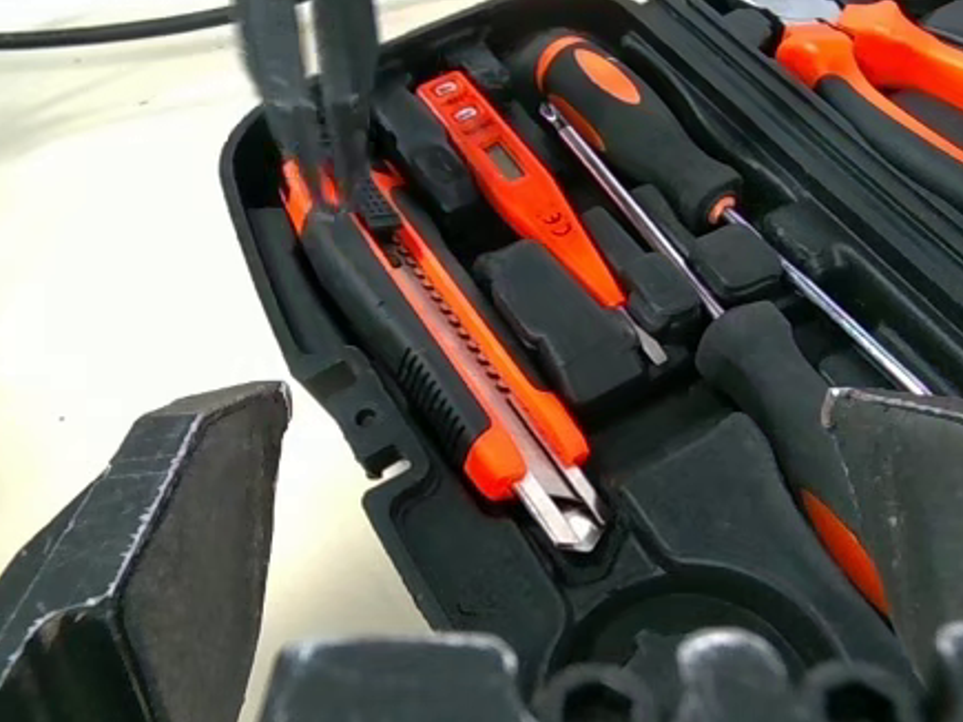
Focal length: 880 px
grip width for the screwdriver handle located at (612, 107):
23 millimetres
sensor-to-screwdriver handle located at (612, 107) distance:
253 millimetres
